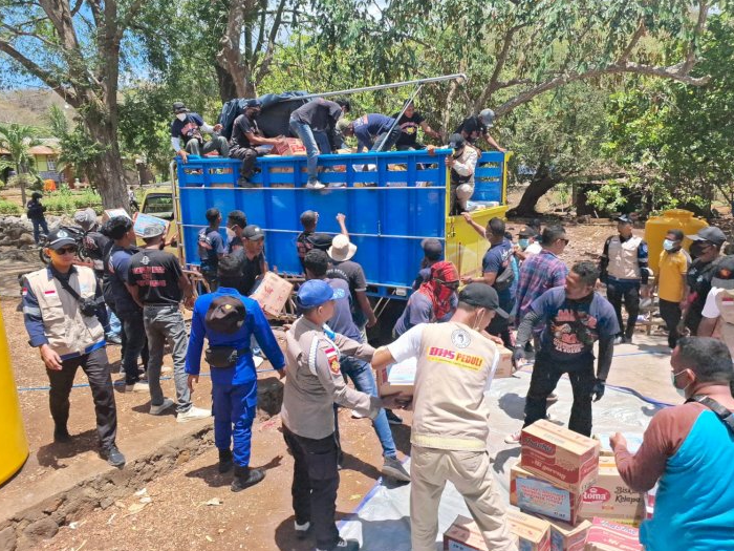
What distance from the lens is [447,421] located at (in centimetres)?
259

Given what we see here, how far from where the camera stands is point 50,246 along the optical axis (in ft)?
12.6

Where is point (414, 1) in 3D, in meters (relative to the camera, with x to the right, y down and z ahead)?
(1.01, -5.82, 11.09)

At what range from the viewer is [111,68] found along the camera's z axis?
1225 cm

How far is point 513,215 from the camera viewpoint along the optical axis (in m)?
21.0

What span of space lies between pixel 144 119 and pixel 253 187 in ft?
26.3

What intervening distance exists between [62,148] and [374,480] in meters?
12.3

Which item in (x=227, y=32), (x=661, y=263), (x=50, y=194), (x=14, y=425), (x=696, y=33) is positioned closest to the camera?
(x=14, y=425)

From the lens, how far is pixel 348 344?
3.34m

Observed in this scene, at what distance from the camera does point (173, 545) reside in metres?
3.53

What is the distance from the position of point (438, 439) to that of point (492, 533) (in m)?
0.57

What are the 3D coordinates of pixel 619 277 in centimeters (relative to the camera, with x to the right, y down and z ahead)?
(326, 3, 679)

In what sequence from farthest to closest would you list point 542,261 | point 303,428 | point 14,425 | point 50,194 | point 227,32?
point 50,194 → point 227,32 → point 542,261 → point 14,425 → point 303,428

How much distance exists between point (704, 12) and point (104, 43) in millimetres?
12728

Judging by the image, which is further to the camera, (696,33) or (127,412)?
(696,33)

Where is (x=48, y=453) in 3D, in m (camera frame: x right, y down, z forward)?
(-2.61, 1.46, 4.29)

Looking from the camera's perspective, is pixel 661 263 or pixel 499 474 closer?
pixel 499 474

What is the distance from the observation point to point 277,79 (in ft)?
60.2

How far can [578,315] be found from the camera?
149 inches

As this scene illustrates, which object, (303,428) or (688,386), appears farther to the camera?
(303,428)

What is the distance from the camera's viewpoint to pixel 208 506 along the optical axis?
3.89 m

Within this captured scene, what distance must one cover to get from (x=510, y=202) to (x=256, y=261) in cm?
2040

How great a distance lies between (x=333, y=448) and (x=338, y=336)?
692 millimetres
